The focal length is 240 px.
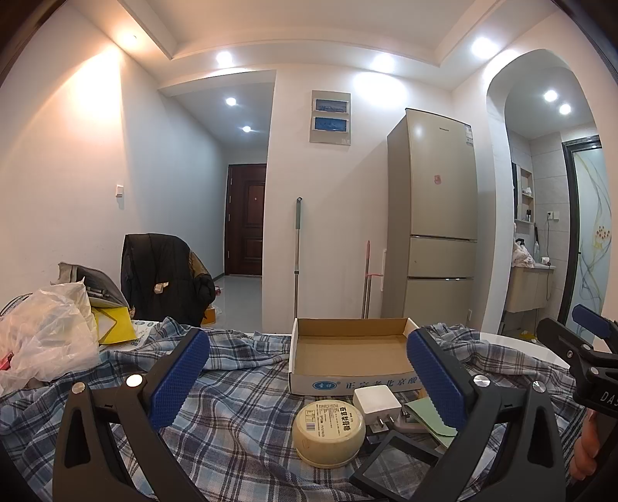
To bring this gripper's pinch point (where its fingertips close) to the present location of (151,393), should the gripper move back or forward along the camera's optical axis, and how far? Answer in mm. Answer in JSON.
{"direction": "back", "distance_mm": 74}

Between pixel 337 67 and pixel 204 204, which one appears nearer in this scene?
pixel 337 67

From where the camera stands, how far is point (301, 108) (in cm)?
165.2

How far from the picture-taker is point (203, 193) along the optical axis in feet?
10.82

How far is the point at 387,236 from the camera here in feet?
5.71

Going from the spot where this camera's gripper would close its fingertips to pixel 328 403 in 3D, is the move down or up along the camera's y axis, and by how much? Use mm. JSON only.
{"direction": "down", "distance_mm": 116}

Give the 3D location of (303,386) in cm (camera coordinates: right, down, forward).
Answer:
(-0.8, 16.9, 28.7)

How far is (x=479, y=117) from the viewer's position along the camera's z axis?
4.288 feet

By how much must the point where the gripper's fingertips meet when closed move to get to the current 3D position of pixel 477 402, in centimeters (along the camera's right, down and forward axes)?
(5.3, 1.0, -8.0)

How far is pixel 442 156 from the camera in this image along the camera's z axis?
3.972ft

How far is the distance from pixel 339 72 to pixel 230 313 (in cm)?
267.9

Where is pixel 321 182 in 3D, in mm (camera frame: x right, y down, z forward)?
(97, -595, 1730)

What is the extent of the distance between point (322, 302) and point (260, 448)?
1655mm

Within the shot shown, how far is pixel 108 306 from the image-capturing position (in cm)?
39.6

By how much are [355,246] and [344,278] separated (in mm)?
257

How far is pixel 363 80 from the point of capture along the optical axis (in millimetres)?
1606

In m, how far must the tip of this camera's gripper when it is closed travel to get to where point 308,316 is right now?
1.75

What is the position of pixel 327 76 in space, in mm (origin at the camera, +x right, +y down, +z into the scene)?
(165, -1601, 1605)

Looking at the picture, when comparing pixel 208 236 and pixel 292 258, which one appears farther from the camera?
pixel 208 236

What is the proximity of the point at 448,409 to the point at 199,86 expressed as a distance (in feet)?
8.89

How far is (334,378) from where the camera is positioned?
11.15 inches

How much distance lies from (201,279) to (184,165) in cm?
201.0

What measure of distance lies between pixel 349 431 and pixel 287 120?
1.98m

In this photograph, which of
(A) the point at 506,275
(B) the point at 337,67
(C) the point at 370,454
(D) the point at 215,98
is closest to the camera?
(C) the point at 370,454

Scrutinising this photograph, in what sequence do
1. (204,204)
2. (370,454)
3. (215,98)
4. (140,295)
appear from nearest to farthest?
(370,454)
(140,295)
(215,98)
(204,204)

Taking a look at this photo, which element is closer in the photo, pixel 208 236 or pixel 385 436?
pixel 385 436

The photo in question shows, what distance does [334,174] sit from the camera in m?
1.72
